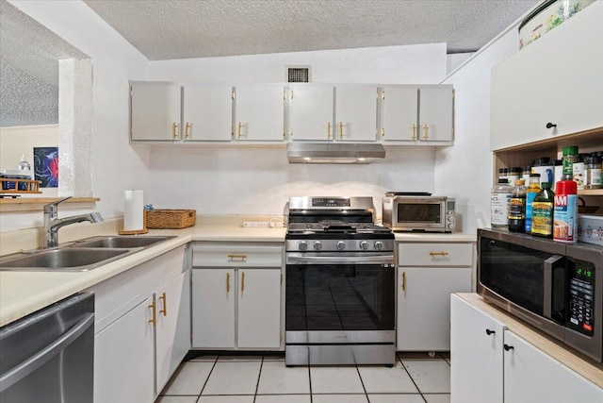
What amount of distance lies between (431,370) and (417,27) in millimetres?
2569

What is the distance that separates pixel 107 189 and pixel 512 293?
2.50m

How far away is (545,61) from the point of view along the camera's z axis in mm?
1272

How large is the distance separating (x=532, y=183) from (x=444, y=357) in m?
1.64

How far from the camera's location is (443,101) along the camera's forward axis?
8.54 ft

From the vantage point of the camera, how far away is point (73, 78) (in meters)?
2.06

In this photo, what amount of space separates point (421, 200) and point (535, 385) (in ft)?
5.17

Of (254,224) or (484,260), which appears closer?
(484,260)

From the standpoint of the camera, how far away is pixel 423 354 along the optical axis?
2375 millimetres

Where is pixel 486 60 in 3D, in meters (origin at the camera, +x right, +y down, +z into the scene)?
(1.26, -0.95, 2.17)

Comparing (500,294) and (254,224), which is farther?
(254,224)

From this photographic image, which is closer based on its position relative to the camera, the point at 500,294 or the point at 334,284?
the point at 500,294

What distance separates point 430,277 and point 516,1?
6.52 feet

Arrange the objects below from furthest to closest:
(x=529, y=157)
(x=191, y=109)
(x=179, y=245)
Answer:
1. (x=191, y=109)
2. (x=179, y=245)
3. (x=529, y=157)

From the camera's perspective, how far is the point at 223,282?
7.39ft

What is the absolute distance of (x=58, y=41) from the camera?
186 centimetres

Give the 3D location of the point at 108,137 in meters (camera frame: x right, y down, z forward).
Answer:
(-1.39, -0.46, 2.31)

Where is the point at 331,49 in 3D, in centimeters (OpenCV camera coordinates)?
(27, -137, 289)

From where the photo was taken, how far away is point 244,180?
116 inches

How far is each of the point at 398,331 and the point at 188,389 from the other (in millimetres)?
1435

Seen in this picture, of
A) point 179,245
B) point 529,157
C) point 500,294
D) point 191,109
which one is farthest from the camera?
point 191,109

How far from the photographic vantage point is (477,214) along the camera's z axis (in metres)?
2.33

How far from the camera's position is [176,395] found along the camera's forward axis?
1898 mm
